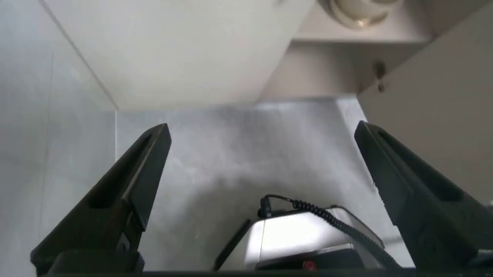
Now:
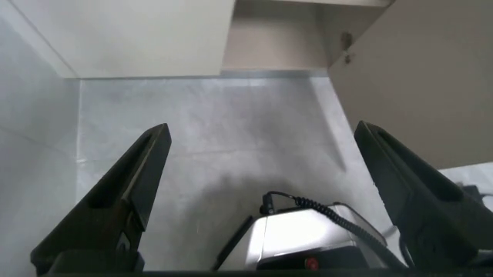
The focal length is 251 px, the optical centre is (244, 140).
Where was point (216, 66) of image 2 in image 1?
[254, 95]
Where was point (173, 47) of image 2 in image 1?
[218, 82]
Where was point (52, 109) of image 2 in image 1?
[97, 144]
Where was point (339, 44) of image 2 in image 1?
[370, 71]
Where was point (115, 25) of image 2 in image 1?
[170, 66]
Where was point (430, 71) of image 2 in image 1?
[474, 107]
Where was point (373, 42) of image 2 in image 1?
[410, 74]
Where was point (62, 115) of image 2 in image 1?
[103, 148]
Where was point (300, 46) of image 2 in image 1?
[329, 72]
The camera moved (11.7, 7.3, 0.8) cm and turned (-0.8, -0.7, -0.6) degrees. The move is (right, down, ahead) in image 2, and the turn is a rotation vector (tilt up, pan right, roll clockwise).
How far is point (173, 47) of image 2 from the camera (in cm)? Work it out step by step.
Same point in image 1: (218, 82)
Lens distortion: small
Without the rotation = (218, 82) rotated by (0.8, 0.7, 0.6) degrees = (222, 78)
Disparity in x = 222 - 173 = 49 px
Pixels from centre = 222 - 244 = -22 px
Depth = (focal length * move right - pixels from centre * move ahead) / disparity = (251 * 11.7 - (-22) * 0.8) / 49 = (2936.7 - (-17.6)) / 49 = 2954.3 / 49 = 60.3 cm
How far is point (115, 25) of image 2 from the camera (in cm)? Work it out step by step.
Same point in image 1: (170, 66)
Lens distortion: small
Without the rotation = (170, 66) rotated by (0.8, 0.7, 0.6) degrees = (174, 62)
Disparity in x = 174 - 115 = 59 px
Pixels from centre = 174 - 244 = -70 px
Depth = (focal length * move right - pixels from centre * move ahead) / disparity = (251 * 11.7 - (-70) * 0.8) / 59 = (2936.7 - (-56)) / 59 = 2992.7 / 59 = 50.7 cm
